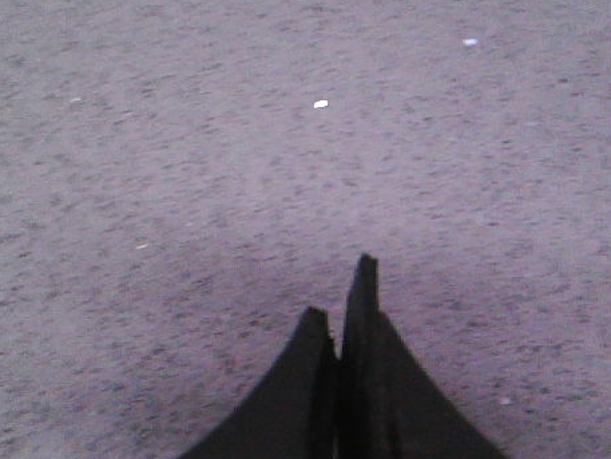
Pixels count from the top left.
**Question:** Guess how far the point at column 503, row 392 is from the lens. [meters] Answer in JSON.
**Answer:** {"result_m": 0.266}

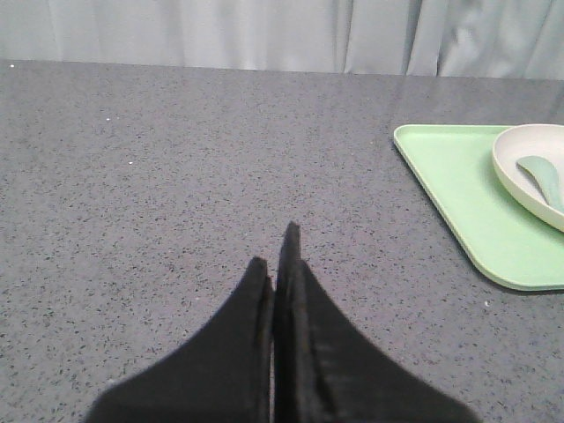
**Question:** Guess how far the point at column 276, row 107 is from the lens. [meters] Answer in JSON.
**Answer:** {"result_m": 0.594}

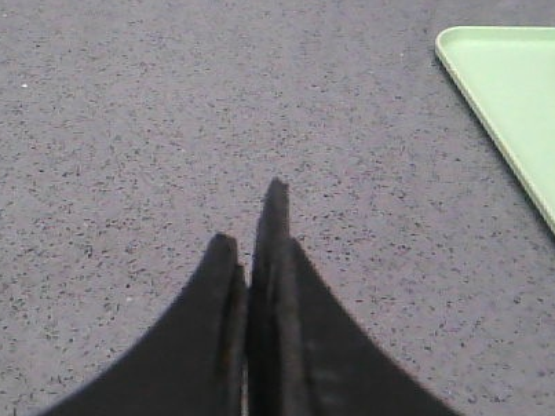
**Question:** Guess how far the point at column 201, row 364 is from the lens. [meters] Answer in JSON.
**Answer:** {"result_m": 0.079}

